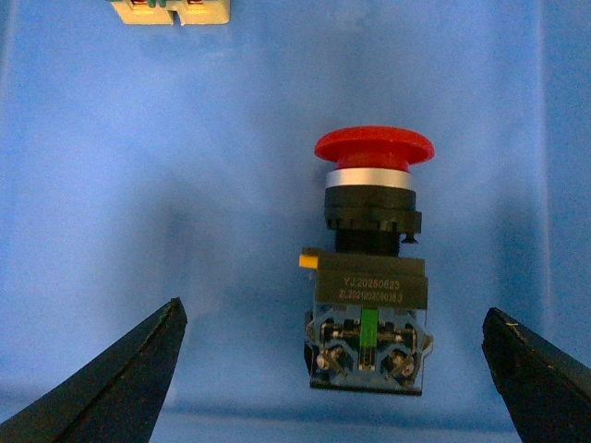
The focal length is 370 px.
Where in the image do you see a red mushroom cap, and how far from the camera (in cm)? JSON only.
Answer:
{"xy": [373, 147], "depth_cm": 10.4}

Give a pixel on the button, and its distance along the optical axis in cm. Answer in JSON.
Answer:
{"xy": [369, 268], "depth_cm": 10.2}

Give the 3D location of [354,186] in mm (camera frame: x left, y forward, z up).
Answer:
(-17, 105, 11)

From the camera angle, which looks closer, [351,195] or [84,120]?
[351,195]

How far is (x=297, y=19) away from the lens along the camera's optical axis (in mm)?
150

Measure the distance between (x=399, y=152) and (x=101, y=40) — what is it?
12.8cm

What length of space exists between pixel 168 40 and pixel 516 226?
0.508 feet

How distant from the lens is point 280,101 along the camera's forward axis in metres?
0.14

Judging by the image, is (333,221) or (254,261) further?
(254,261)

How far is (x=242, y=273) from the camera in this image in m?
0.13

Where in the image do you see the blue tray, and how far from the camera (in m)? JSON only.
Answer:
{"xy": [138, 185], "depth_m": 0.139}

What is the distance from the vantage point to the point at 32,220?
13.7 cm

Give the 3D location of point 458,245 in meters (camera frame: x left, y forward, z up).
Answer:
(-0.061, 0.136, -0.007)

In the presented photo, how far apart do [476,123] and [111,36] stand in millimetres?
150

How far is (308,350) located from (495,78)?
12.8 cm

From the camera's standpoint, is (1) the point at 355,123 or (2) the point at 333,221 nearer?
(2) the point at 333,221

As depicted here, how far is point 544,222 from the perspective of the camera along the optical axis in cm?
14.0

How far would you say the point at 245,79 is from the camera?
0.478 feet

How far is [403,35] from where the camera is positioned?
15.0 centimetres

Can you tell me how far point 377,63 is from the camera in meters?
0.15
